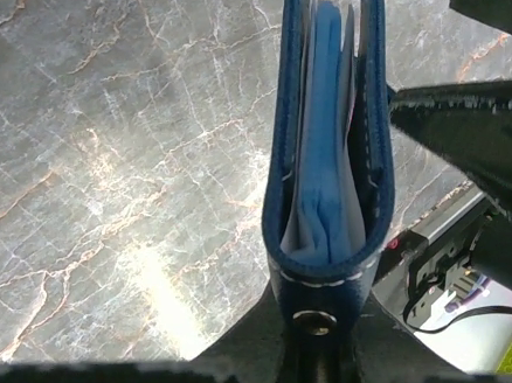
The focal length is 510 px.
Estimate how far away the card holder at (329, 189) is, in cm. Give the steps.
Real span: about 2.0 cm
Edges: (273, 145), (390, 157)
Span in pixels = sqrt((390 - 273)^2 + (157 - 145)^2) = 118 px
Depth = focal length * real span / span in pixels = 510 * 2.0 / 118 = 8.6 cm
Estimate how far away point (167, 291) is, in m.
0.25
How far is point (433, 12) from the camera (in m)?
0.30
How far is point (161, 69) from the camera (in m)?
0.20
